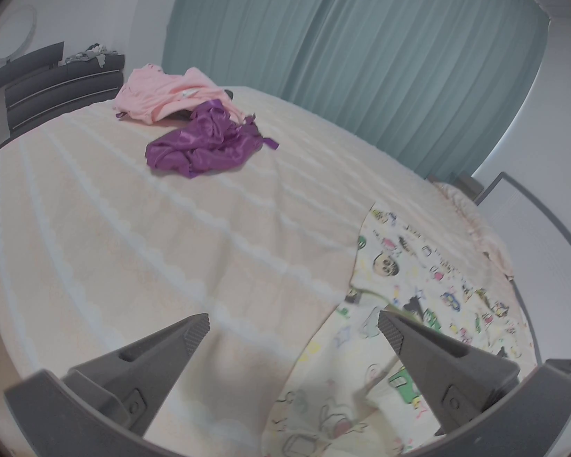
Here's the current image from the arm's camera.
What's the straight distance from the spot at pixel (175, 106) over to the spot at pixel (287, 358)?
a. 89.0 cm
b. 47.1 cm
b
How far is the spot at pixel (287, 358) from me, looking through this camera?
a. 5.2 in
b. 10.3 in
a
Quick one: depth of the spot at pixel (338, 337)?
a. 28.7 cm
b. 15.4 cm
b
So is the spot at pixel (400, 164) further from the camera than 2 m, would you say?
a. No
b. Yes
a
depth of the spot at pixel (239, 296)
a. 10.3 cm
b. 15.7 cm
b
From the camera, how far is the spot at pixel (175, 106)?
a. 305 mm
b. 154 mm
a
